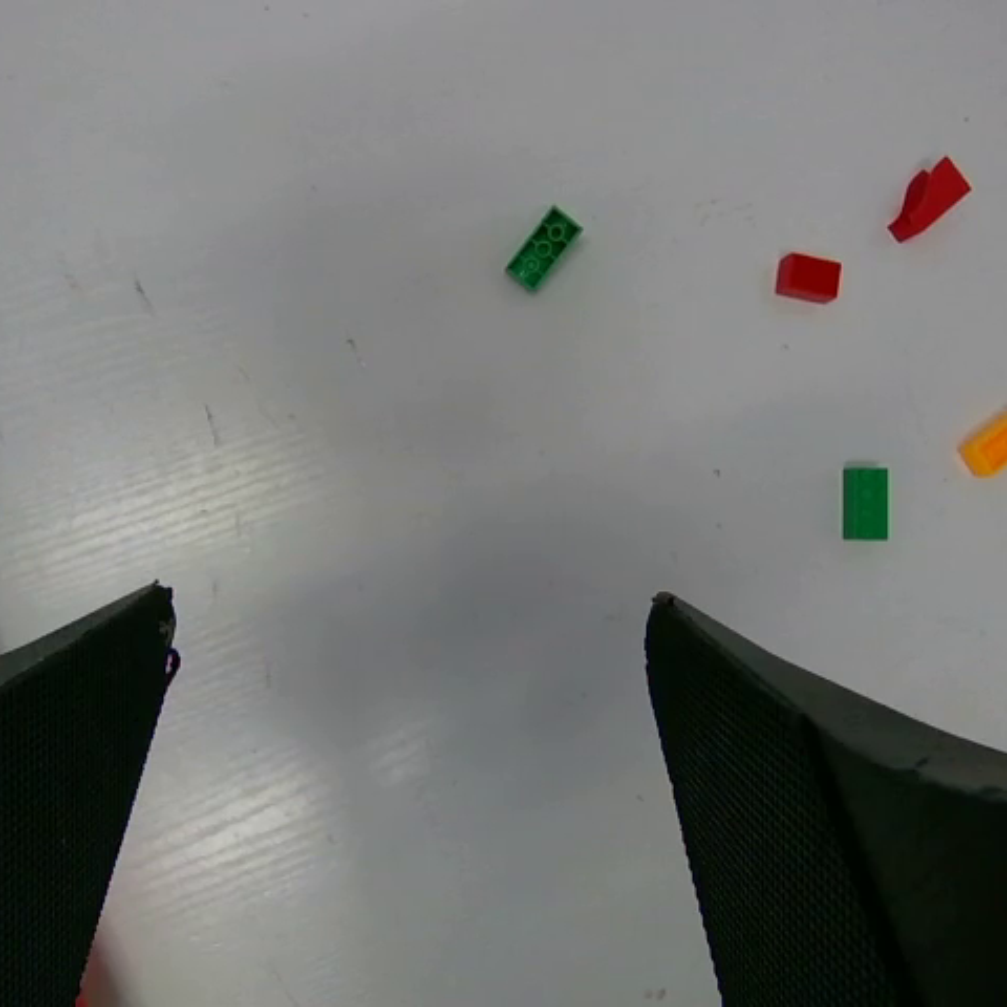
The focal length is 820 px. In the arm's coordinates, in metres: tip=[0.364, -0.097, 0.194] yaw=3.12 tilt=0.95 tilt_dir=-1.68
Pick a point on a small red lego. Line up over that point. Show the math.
Small red lego: at (806, 277)
Going straight down, the gripper lands at: (369, 582)
Offset right in the picture ≈ 0.184 m
Offset up in the picture ≈ 0.132 m
Picture right, in the arm's axes = (cos(yaw), sin(yaw)) = (cos(3.12), sin(3.12)) = (-1.000, 0.022)
Picture up, in the arm's axes = (-sin(yaw), cos(yaw)) = (-0.022, -1.000)
Move = offset right * picture right + offset up * picture up = 0.184 * (-1.000, 0.022) + 0.132 * (-0.022, -1.000) = (-0.187, -0.128) m
Goal = tip + move = (0.364, -0.097) + (-0.187, -0.128) = (0.177, -0.225) m
Distance to move = sqrt((-0.187)^2 + (-0.128)^2) = 0.227 m
Lined up already (within 0.02 m)? 0.227 >= 0.02, so no
